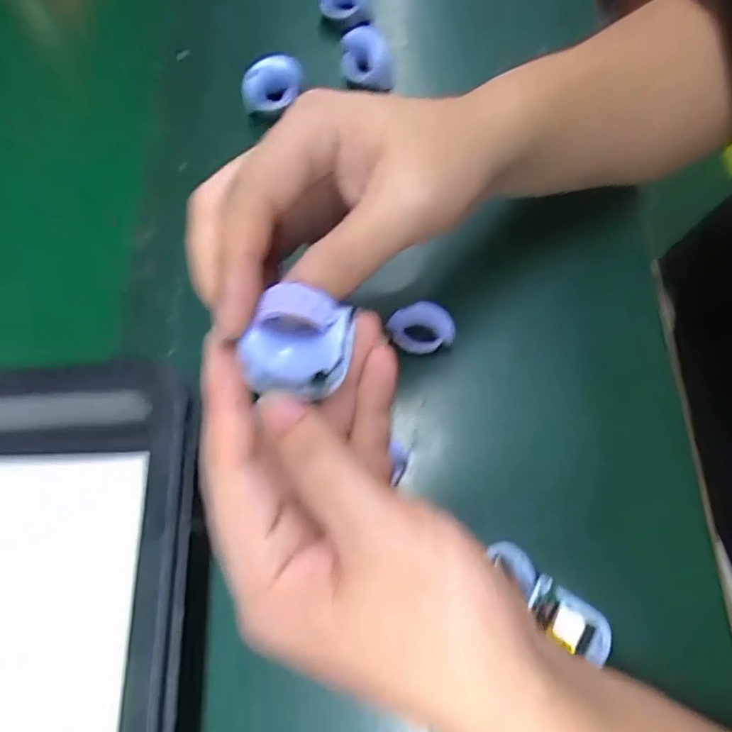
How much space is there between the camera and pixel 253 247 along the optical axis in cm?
19.4

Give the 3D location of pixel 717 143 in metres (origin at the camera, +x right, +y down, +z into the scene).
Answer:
(0.217, -0.137, 0.338)

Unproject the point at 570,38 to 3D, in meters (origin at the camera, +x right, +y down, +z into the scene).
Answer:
(0.381, -0.610, 1.022)

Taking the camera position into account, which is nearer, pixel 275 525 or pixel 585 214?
pixel 275 525

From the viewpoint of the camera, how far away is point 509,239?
36.4 cm

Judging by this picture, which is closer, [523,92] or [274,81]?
[523,92]

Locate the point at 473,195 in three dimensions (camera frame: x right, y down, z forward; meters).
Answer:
(0.045, -0.071, 0.229)

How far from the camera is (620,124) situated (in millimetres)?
294

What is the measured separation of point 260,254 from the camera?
196mm

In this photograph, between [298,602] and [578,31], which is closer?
[298,602]

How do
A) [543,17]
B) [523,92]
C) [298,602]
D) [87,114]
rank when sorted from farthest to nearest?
1. [87,114]
2. [543,17]
3. [523,92]
4. [298,602]

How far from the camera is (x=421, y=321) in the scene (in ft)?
1.023

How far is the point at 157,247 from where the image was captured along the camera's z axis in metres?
0.360

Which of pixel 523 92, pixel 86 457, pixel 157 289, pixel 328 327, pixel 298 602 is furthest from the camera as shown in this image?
pixel 157 289

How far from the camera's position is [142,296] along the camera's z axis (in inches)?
14.10

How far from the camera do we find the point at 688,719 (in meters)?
0.211

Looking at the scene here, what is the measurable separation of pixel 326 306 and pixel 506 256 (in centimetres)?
20.7

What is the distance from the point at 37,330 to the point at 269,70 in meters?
1.047

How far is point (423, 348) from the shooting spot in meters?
0.314

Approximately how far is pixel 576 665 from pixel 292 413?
0.457ft

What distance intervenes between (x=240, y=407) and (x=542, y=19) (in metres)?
1.022

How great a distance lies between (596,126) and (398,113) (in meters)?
0.130

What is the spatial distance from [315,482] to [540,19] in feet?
3.387
